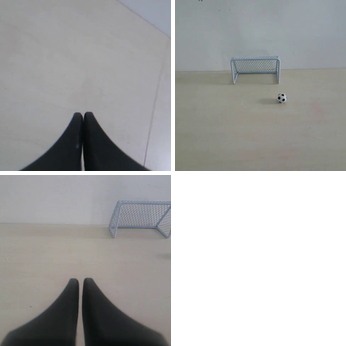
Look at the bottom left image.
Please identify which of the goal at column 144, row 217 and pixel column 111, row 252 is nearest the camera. Pixel column 111, row 252 is nearer.
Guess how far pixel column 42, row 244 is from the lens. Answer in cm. That's 56.3 cm.
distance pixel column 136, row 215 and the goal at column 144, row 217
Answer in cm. Close to 3.7 cm.
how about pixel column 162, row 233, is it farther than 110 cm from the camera No
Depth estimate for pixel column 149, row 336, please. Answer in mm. About 55 mm from the camera.
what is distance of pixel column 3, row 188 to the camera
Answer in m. Maybe 0.605 m.
